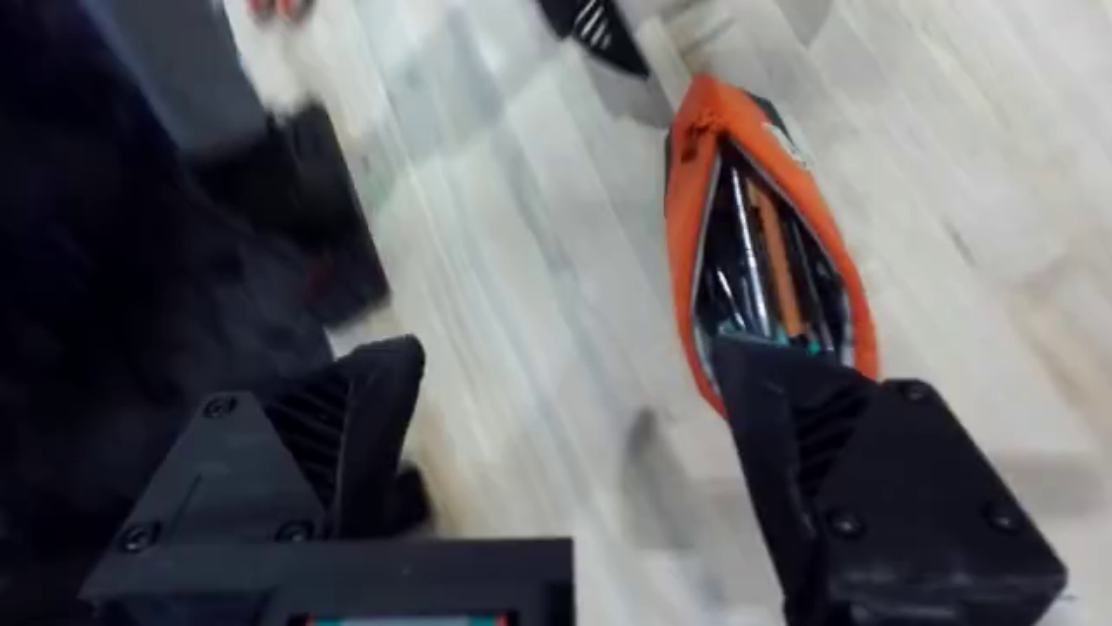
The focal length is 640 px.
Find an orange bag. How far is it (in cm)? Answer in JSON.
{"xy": [767, 280], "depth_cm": 39.2}
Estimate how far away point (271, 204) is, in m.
0.450
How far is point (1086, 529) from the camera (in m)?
0.345
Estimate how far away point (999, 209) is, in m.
0.383
